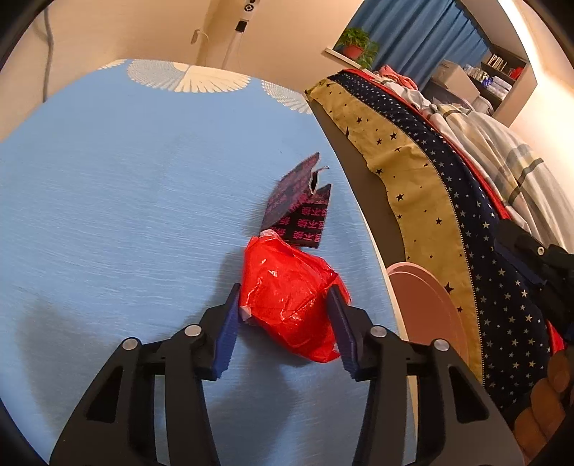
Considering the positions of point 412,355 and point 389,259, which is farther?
point 389,259

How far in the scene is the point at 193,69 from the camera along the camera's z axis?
313mm

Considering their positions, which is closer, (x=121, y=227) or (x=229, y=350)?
(x=229, y=350)

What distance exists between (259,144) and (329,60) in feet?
4.528

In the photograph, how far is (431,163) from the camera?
374 mm

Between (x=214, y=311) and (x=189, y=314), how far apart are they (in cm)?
2.9

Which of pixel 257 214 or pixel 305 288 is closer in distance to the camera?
pixel 305 288

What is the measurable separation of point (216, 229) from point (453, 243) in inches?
15.02

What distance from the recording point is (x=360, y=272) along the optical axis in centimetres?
17.4

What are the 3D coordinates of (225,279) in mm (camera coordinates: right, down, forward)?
(-39, 28, 132)

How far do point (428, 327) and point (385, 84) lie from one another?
2.530 ft

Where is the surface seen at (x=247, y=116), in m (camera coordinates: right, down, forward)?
(-0.056, -0.163, 0.273)

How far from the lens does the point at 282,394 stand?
10.1 cm

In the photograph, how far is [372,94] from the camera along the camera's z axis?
578 millimetres

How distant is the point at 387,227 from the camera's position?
0.478 m

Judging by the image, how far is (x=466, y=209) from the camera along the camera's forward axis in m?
0.293

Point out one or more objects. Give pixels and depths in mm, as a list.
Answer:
- crumpled red plastic bag (291, 315): 108 mm
- blue tablecloth (126, 197): 130 mm

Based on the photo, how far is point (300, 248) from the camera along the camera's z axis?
17.0cm
